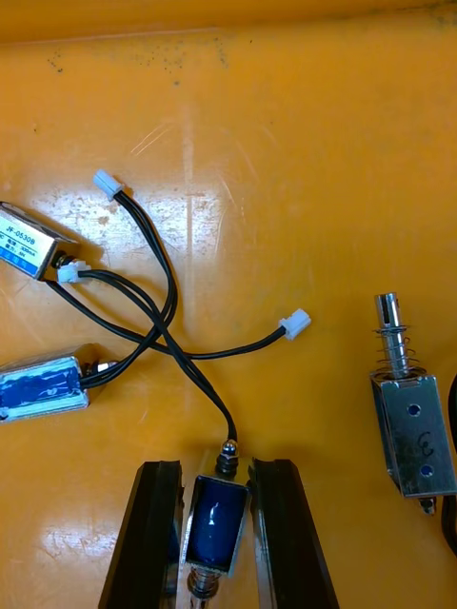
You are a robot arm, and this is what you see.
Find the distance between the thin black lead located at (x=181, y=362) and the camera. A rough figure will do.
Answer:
About 4 in
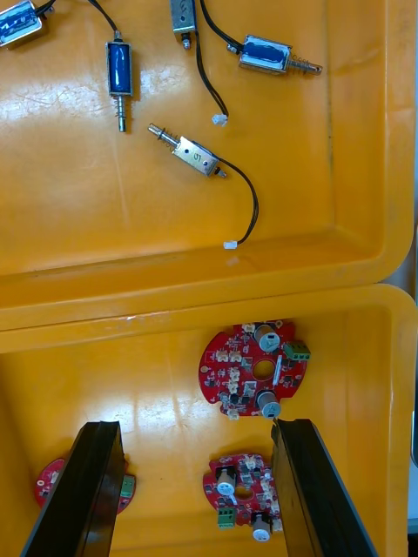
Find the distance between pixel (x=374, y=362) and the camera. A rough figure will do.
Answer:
About 9 in
